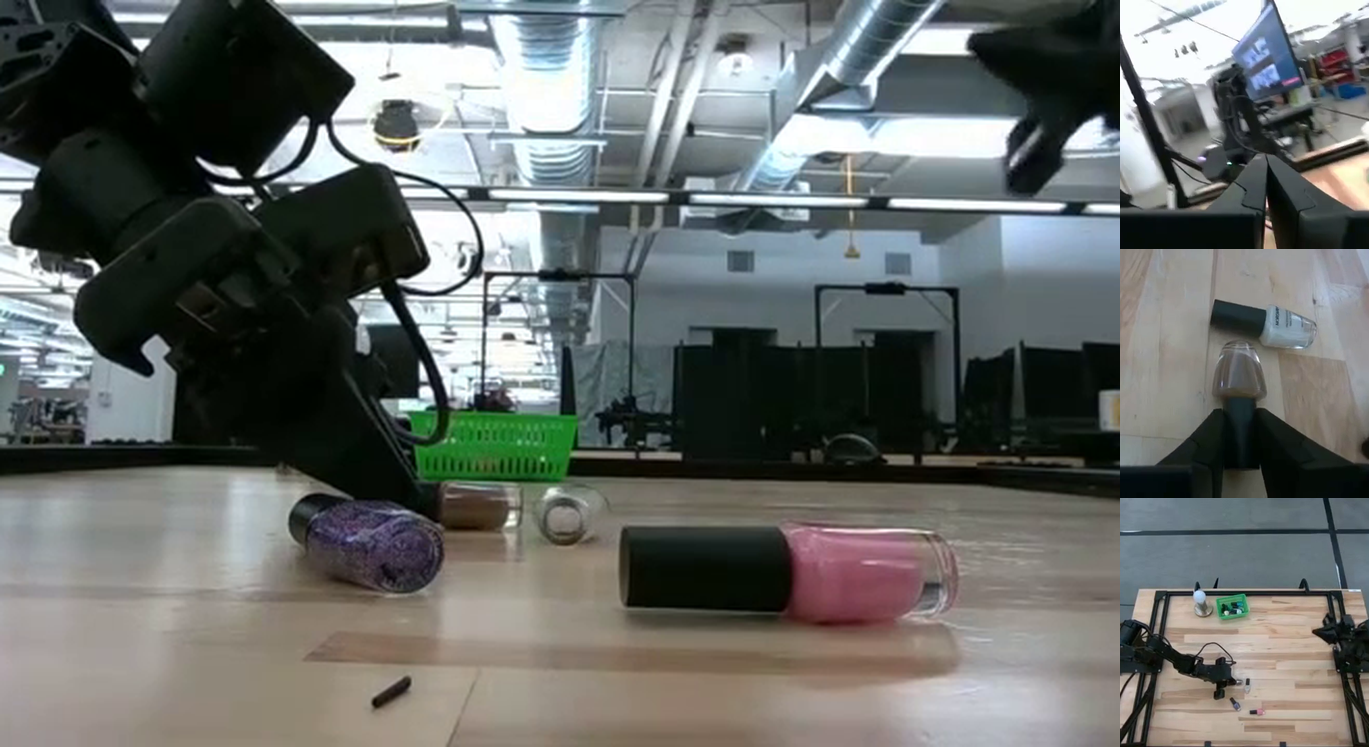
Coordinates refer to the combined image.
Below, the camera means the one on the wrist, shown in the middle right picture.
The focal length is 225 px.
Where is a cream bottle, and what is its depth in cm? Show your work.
Position in the image: (1264, 318)
Endpoints: (1210, 318), (1315, 330)
Apparent span = √((1315 − 1210)² + (330 − 318)²) = 106 px
Physical span ≈ 6.1 cm
Depth = focal length × physical span / apparent span = 225 × 6.1 / 106 = 12.9 cm
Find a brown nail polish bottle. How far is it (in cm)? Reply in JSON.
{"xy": [1239, 377], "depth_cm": 10.6}
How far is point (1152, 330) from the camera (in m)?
0.127
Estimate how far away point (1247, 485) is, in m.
0.100
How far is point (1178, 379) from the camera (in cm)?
11.6
